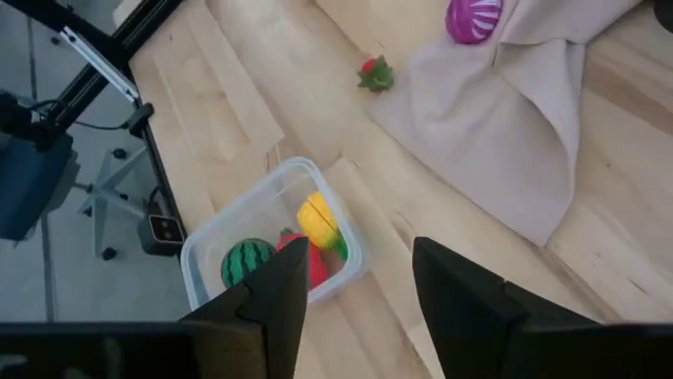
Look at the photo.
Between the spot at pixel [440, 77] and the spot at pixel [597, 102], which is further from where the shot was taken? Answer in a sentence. Between the spot at pixel [597, 102] and the spot at pixel [440, 77], the more distant from the lens is the spot at pixel [440, 77].
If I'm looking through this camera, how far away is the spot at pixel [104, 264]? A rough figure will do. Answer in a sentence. The estimated depth of the spot at pixel [104, 264] from the camera is 1800 mm.
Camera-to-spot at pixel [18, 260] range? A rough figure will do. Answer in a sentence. The depth at the spot at pixel [18, 260] is 2215 mm.
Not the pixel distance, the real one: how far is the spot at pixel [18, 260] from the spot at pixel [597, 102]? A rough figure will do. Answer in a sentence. The distance from the spot at pixel [18, 260] to the spot at pixel [597, 102] is 3041 mm.
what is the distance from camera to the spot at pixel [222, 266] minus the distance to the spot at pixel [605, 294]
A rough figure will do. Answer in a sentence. The depth gap between the spot at pixel [605, 294] and the farther spot at pixel [222, 266] is 100 mm.
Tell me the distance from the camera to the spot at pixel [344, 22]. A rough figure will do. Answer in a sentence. Along the camera's viewing axis, the spot at pixel [344, 22] is 445 mm out.
